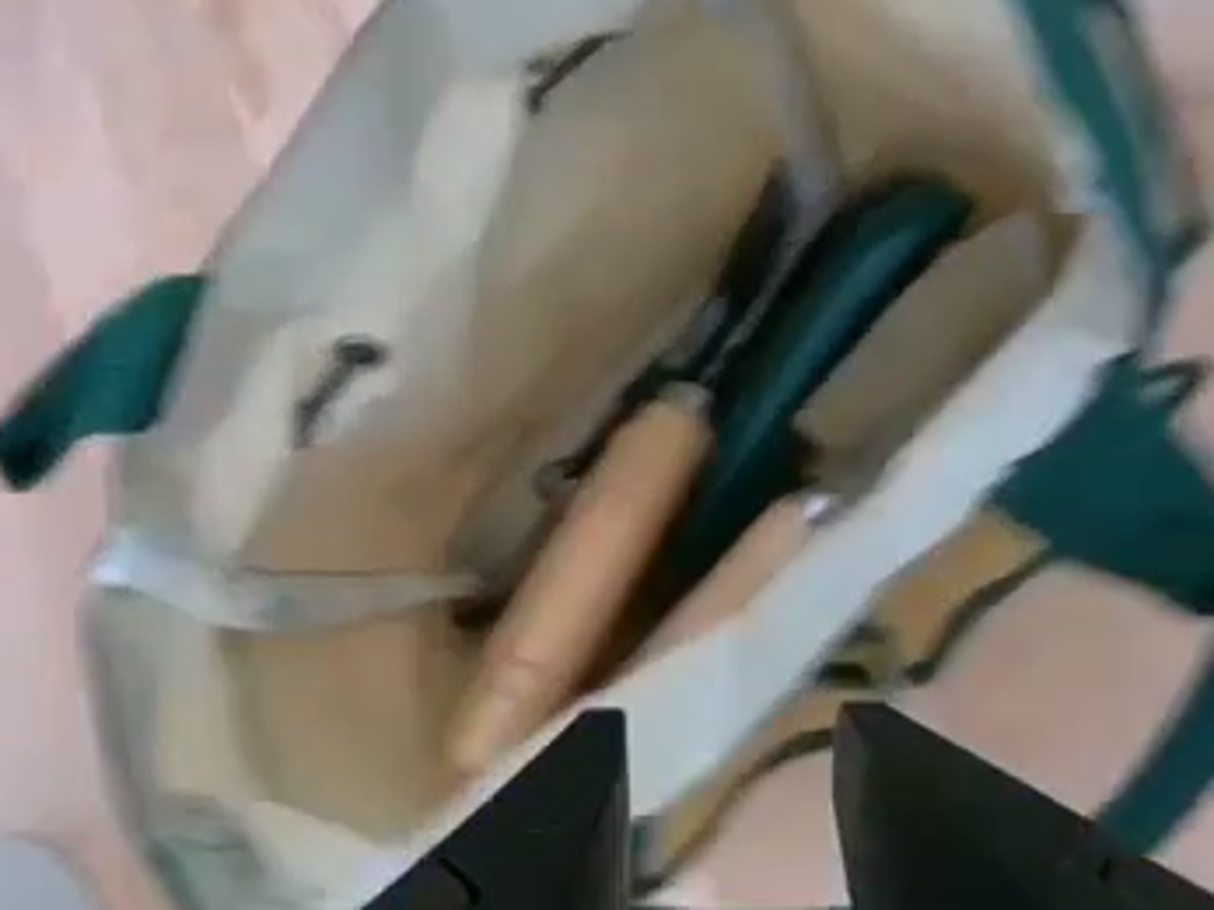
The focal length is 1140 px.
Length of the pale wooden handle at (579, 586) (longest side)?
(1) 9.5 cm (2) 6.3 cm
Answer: 1
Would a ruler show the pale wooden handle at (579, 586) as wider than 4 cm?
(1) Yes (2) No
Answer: 2
